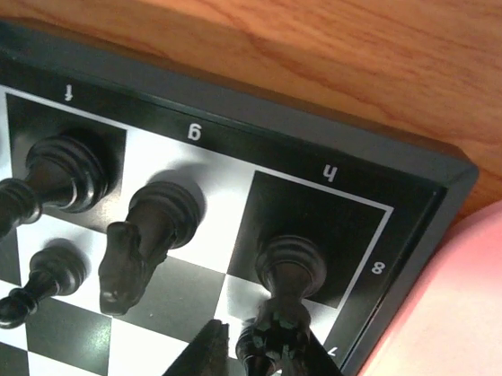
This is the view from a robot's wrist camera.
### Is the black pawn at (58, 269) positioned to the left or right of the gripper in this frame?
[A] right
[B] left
[B]

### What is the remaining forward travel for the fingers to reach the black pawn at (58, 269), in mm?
9 mm.

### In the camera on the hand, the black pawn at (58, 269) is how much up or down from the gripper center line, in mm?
Up 15 mm.

